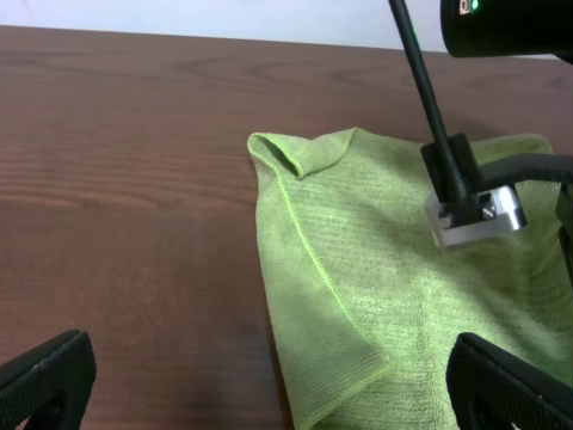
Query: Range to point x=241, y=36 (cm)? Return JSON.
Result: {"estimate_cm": 58.7}
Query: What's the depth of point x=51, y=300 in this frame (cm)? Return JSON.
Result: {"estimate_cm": 24.0}
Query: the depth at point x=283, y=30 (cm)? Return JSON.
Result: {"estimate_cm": 59.1}
